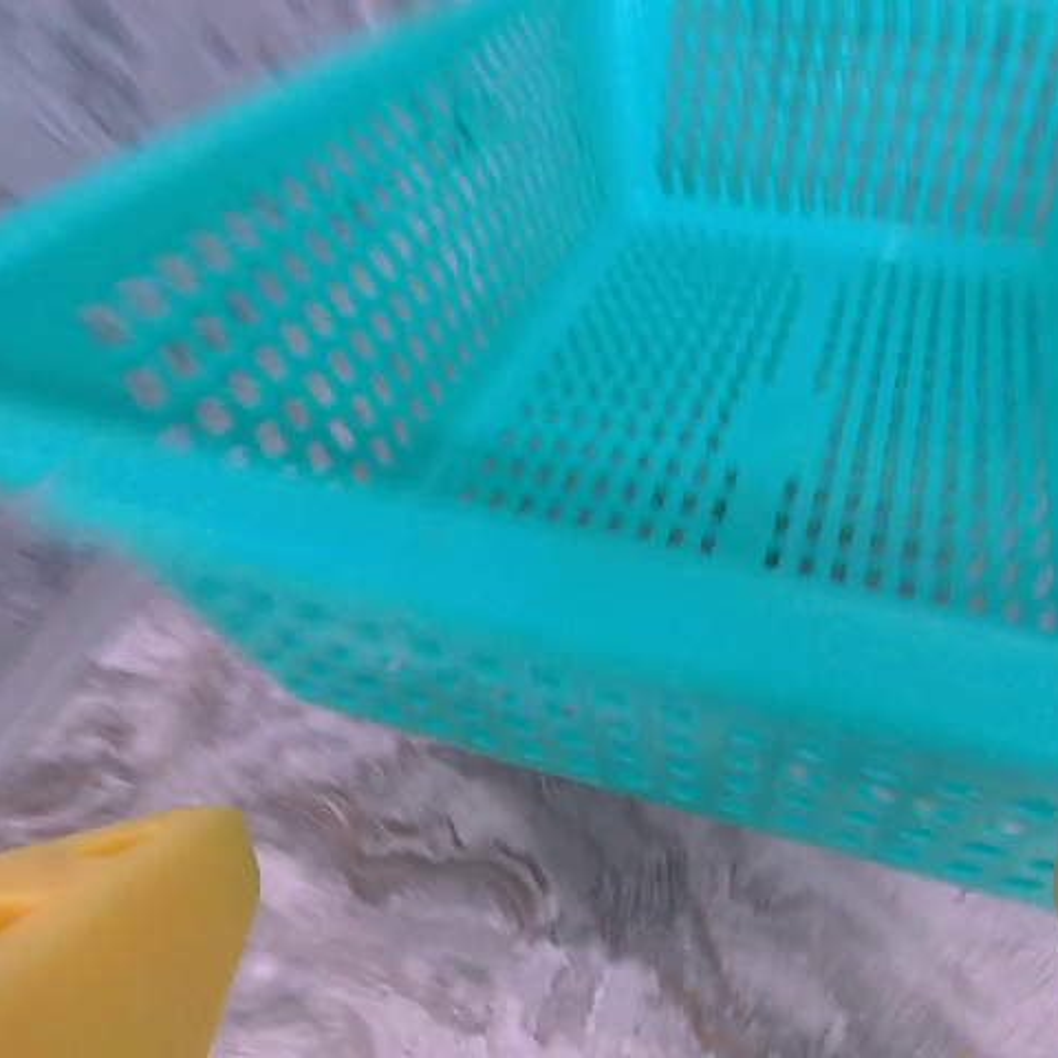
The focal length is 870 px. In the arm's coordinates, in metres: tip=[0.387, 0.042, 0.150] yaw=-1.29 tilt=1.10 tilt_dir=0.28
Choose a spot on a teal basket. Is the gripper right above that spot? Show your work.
Teal basket: at (589, 596)
Where the gripper would land: (647, 1037)
Offset right in the image ≈ -0.007 m
Offset up in the image ≈ 0.023 m
Image right, in the arm's axes = (cos(yaw), sin(yaw)) = (cos(-1.29), sin(-1.29)) = (0.277, -0.961)
Image up, in the arm's axes = (-sin(yaw), cos(yaw)) = (0.961, 0.277)
Move = offset right × image right + offset up × image up = -0.007 × (0.277, -0.961) + 0.023 × (0.961, 0.277) = (0.020, 0.013) m
Goal = tip + move = (0.387, 0.042) + (0.020, 0.013) = (0.407, 0.055) m
Distance to move = √(0.020² + 0.013²) = 0.024 m
Lined up (within 0.02 m)? 0.024 ≥ 0.02, so no
